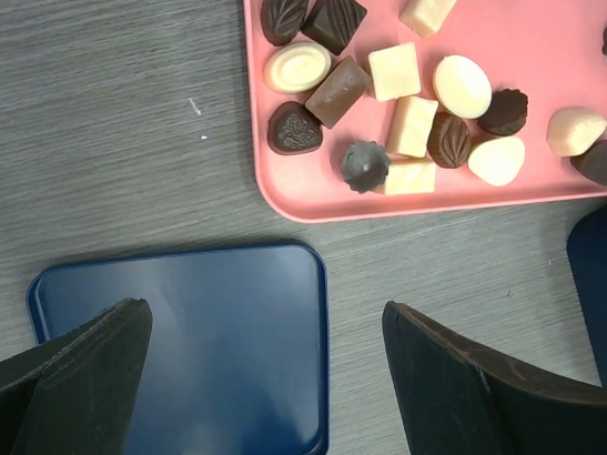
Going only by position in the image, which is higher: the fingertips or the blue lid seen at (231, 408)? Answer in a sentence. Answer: The fingertips are higher in the image.
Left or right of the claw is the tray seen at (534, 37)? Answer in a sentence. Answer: To reach the tray seen at (534, 37), the hand has to go right.
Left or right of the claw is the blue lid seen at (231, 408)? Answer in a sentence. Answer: To reach the blue lid seen at (231, 408), the hand has to go left.
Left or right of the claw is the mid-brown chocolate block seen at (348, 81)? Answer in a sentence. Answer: To reach the mid-brown chocolate block seen at (348, 81), the hand has to go right.
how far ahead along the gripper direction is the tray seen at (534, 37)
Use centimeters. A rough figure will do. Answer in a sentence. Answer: To be level with the tray seen at (534, 37), the gripper must still advance 19 centimeters.
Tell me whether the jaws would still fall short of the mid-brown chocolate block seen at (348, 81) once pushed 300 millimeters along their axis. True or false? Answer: false
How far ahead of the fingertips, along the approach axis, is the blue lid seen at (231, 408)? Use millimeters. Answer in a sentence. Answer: The fingertips would draw even with the blue lid seen at (231, 408) after a forward move of 36 millimeters.
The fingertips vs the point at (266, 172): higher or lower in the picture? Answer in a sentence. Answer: The fingertips are lower in the picture.
